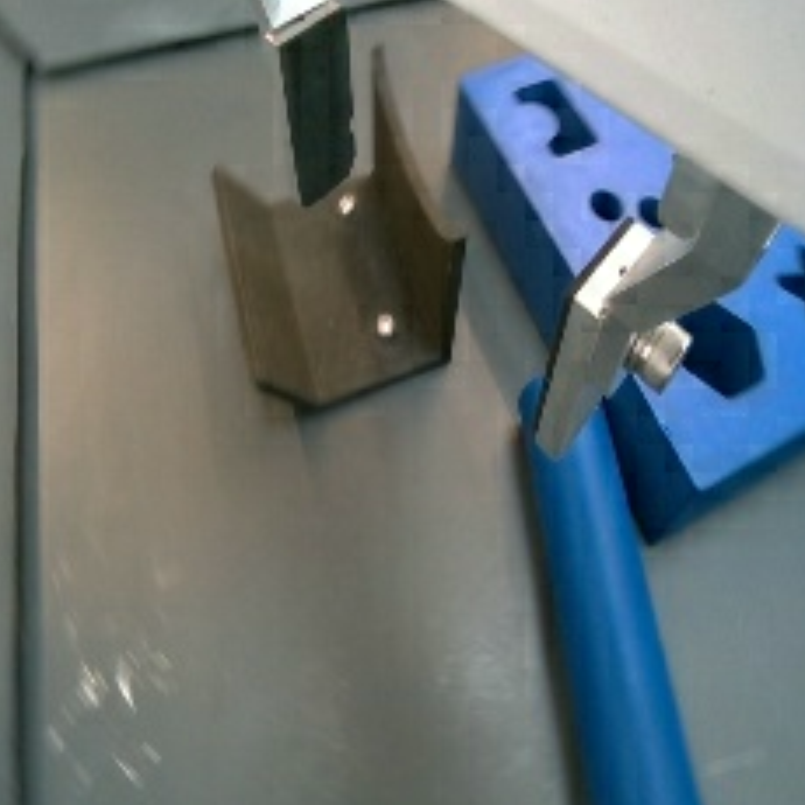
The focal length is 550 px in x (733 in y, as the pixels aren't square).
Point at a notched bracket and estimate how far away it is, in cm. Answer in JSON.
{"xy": [344, 295], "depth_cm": 31.9}
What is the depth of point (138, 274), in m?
0.330
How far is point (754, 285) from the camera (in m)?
0.274
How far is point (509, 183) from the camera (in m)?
0.313
